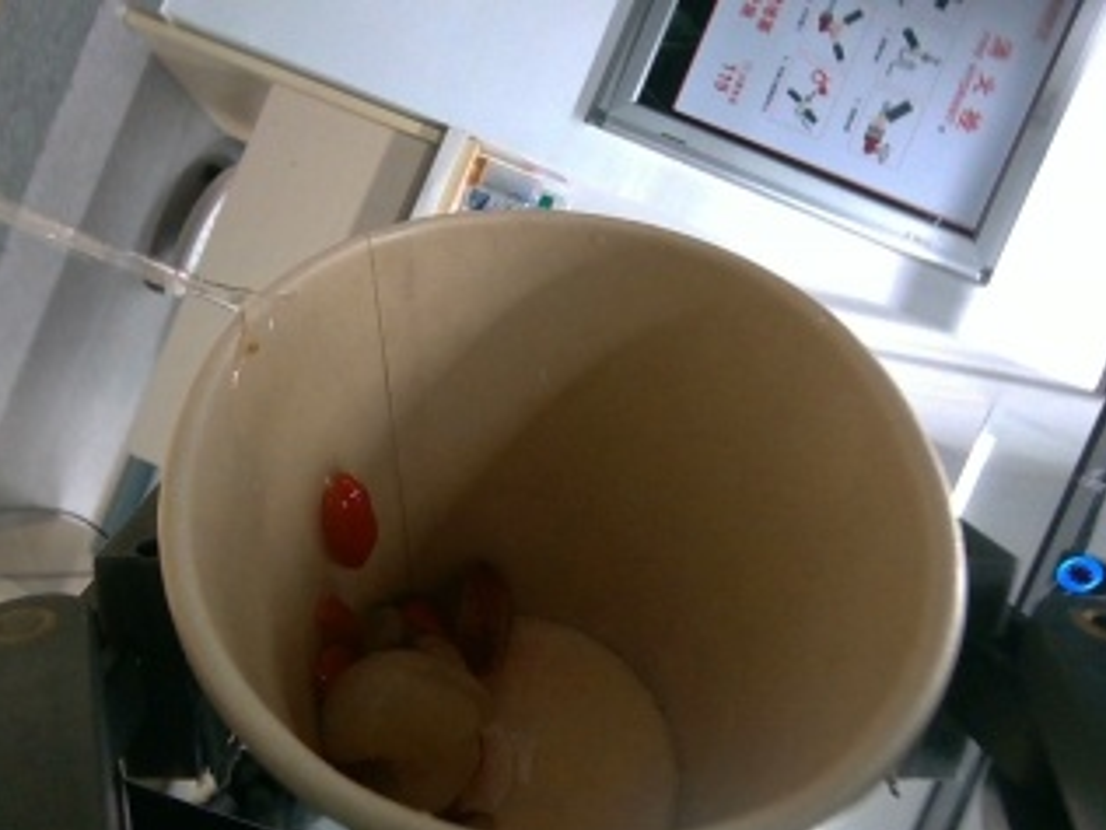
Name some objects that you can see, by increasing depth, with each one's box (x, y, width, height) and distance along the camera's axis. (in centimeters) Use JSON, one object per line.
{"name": "framed instruction sign", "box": [592, 0, 504, 280], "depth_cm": 135.1}
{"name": "beige cabinet", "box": [130, 14, 311, 448], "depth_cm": 143.5}

